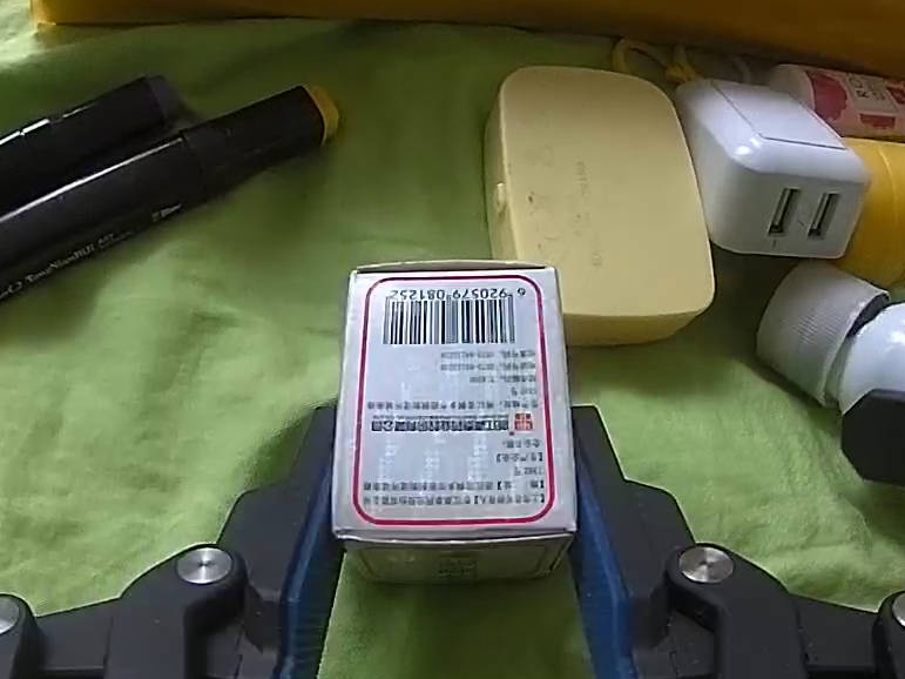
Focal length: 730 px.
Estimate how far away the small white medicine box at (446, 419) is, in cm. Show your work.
True size ≈ 3.4 cm
Endpoints: (335, 421), (571, 417)
Size in pixels = √((571 - 335)² + (421 - 417)²) = 236 px
Distance from the camera = focal length · true size / size in pixels = 730 · 3.4 / 236 = 10.5 cm
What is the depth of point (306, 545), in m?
0.09
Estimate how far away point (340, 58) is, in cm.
17.6
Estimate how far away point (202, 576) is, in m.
0.07
